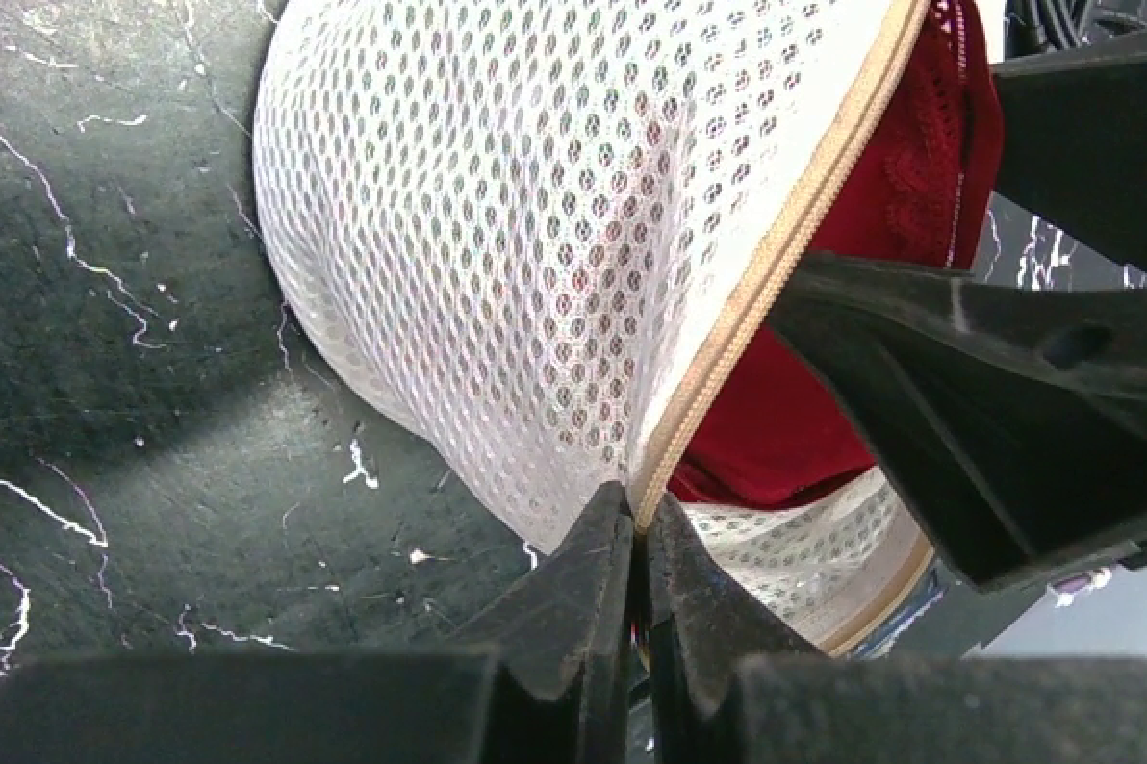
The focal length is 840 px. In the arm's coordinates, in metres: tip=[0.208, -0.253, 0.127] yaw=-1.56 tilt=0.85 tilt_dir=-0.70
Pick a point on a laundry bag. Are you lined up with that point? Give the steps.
Laundry bag: pixel (572, 108)
Where the gripper would land if lowered vertically: (410, 378)
Gap right in the picture ≈ -0.009 m (measured parallel to the ground, though from here the point appears right of the landing spot)
Gap up in the picture ≈ 0.066 m
Picture right, in the arm's axes = (cos(yaw), sin(yaw)) = (cos(-1.56), sin(-1.56)) = (0.011, -1.000)
Picture up, in the arm's axes = (-sin(yaw), cos(yaw)) = (1.000, 0.011)
Move = gap right × picture right + gap up × picture up = -0.009 × (0.011, -1.000) + 0.066 × (1.000, 0.011) = (0.066, 0.010) m
New position = tip + move = (0.208, -0.253) + (0.066, 0.010) = (0.274, -0.243) m
Length of the move = √(0.066² + 0.010²) = 0.067 m
Lined up (within 0.02 m)? 0.067 ≥ 0.02, so no
